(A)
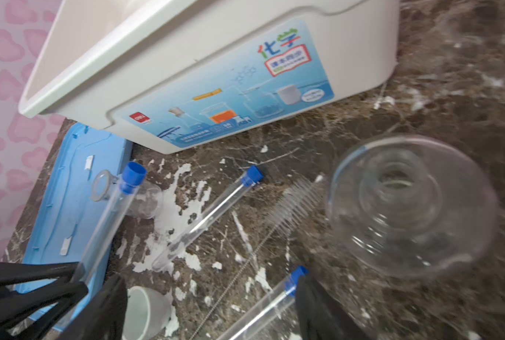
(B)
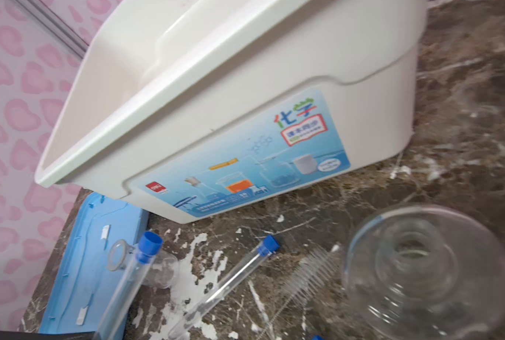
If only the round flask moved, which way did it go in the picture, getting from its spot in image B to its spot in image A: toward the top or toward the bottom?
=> toward the top
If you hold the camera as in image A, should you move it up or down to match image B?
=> up
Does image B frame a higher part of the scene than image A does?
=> yes
